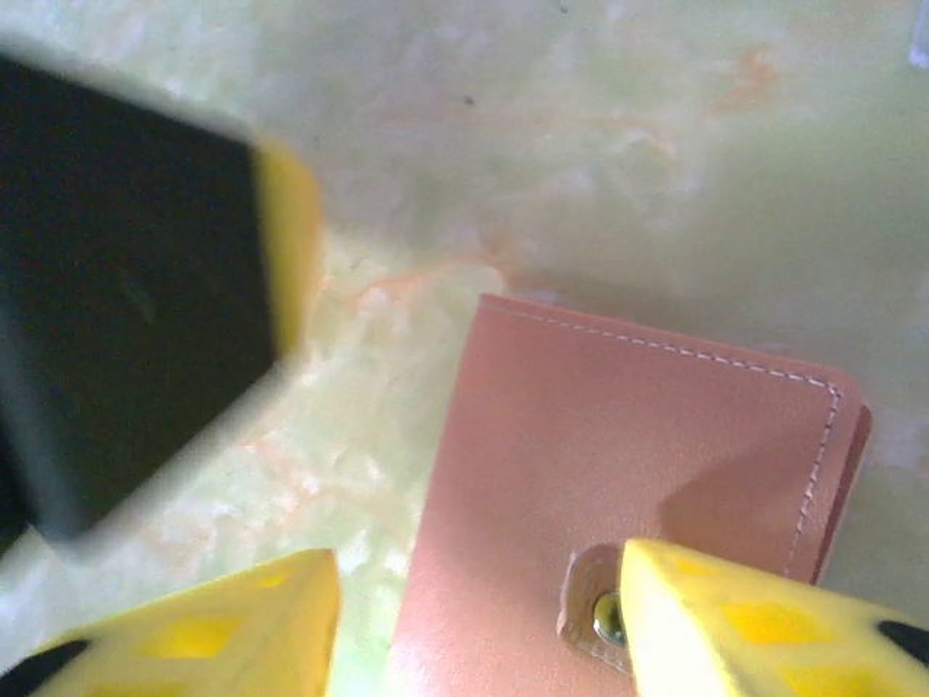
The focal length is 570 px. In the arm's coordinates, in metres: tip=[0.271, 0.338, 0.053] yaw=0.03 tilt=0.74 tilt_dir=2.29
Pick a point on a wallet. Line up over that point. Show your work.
Wallet: pixel (639, 436)
Going straight down, the gripper lands at: (540, 540)
Error right in the picture: about 0.021 m
Error up in the picture: about 0.020 m
Picture right, in the arm's axes = (cos(yaw), sin(yaw)) = (cos(0.03), sin(0.03)) = (1.000, 0.030)
Picture up, in the arm's axes = (-sin(yaw), cos(yaw)) = (-0.030, 1.000)
Move = error right * picture right + error up * picture up = 0.021 * (1.000, 0.030) + 0.020 * (-0.030, 1.000) = (0.020, 0.021) m
New position = tip + move = (0.271, 0.338) + (0.020, 0.021) = (0.291, 0.359) m
Length of the move = sqrt(0.020^2 + 0.021^2) = 0.029 m
Lined up before moving (within 0.02 m)? 0.029 >= 0.02, so no
